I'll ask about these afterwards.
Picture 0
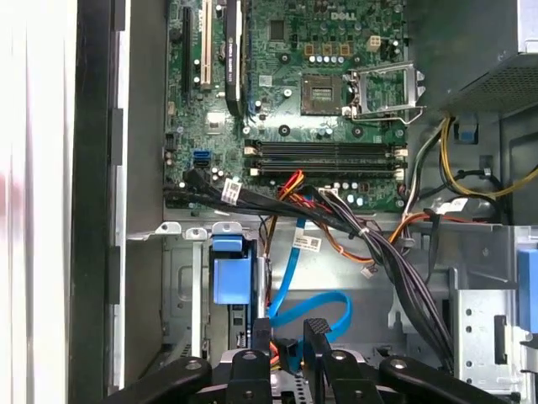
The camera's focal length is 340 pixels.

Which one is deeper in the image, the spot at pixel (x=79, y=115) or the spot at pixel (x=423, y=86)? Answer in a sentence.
It would be the spot at pixel (x=423, y=86).
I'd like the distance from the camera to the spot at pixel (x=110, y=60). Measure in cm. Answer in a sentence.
Its depth is about 18.2 cm.
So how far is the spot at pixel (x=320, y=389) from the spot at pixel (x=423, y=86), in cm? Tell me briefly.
Around 30.2 cm, point to point.
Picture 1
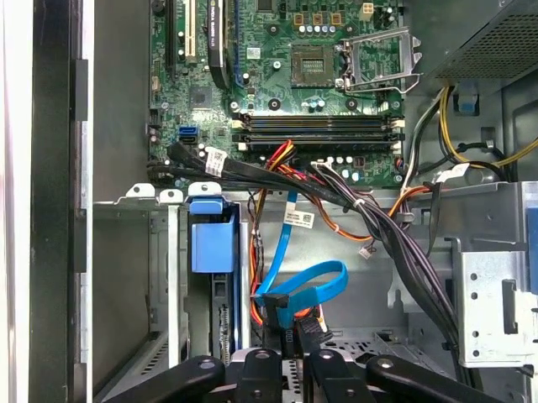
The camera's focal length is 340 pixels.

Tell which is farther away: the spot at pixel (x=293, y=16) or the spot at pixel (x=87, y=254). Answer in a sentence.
The spot at pixel (x=293, y=16) is further.
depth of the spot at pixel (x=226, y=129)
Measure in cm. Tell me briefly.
About 32.2 cm.
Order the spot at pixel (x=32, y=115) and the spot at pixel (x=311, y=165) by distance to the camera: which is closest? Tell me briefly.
Should be the spot at pixel (x=32, y=115).
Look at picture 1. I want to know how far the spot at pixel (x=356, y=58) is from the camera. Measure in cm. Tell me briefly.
Somewhere near 32.0 cm.
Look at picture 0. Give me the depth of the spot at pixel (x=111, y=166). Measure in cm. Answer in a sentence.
That's 18.3 cm.
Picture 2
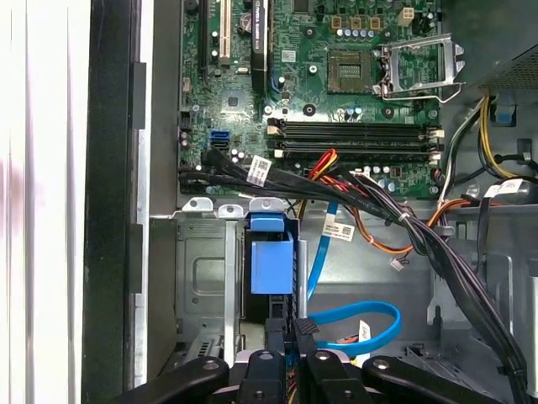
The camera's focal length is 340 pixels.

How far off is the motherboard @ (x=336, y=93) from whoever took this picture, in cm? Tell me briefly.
Looks like 31.5 cm.
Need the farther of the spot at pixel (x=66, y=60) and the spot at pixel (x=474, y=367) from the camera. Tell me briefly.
the spot at pixel (x=66, y=60)
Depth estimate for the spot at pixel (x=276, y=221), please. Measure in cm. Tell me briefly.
Roughly 16.4 cm from the viewpoint.
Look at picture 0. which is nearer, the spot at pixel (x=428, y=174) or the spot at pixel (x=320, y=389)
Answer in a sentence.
The closer one is the spot at pixel (x=320, y=389).
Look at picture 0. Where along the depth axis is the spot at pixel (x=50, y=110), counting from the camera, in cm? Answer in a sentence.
The spot at pixel (x=50, y=110) sits about 35.4 cm away.
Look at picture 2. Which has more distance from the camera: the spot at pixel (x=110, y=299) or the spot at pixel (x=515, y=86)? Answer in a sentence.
The more distant is the spot at pixel (x=515, y=86).
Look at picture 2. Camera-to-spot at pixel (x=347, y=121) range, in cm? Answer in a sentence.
The camera is 31.5 cm from the spot at pixel (x=347, y=121).
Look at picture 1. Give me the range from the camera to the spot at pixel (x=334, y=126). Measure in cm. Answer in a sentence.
I'd estimate 31.5 cm.
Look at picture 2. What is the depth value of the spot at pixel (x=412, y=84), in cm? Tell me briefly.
31.6 cm from the camera.
